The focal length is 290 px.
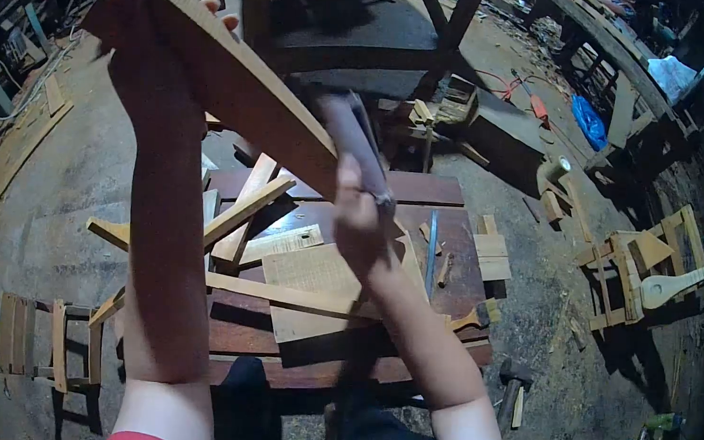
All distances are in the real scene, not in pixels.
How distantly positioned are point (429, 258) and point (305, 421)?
18.86 inches

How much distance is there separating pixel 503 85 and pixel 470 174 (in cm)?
79.6

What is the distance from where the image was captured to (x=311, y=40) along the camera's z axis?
1167 mm

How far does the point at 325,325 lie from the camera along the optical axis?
1.649ft

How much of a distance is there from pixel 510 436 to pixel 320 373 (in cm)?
61.6

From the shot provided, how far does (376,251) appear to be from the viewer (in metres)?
0.27

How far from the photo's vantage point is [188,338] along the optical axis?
18.6 cm

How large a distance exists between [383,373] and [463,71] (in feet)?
4.69

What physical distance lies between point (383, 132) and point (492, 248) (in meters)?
0.49

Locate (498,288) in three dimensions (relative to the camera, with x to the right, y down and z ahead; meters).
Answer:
(0.451, 0.201, 0.795)

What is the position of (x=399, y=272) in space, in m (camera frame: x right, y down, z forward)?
(0.047, 0.051, 0.281)

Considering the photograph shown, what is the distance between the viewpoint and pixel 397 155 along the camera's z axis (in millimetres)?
914

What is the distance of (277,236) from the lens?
62.7 centimetres

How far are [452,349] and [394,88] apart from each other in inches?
38.56

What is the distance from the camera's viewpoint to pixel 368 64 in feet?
3.63

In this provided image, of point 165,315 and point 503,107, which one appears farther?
point 503,107

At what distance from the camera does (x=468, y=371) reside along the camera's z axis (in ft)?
0.86

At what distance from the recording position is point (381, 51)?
1.15 metres

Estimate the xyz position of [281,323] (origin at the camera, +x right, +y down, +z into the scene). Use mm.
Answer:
(-126, 185, 491)
